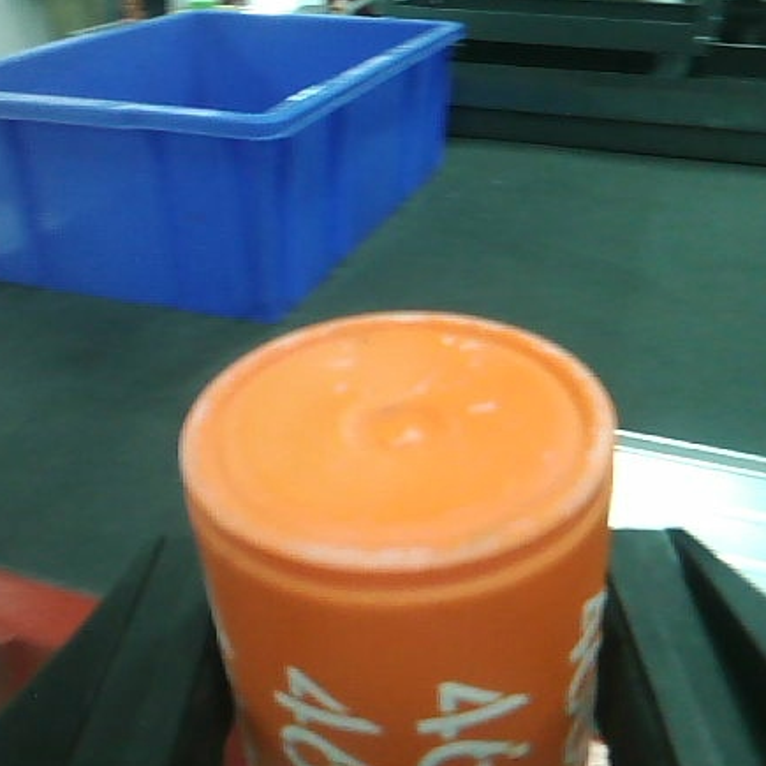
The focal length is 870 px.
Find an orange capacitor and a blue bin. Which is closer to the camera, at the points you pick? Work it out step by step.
Orange capacitor: at (397, 472), depth ≈ 8.1 cm
Blue bin: at (198, 161), depth ≈ 63.2 cm
Depths: 8.1 < 63.2
Closer to the camera: orange capacitor
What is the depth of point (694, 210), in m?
0.925
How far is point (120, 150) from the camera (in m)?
0.639
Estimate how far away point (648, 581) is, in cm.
9.5
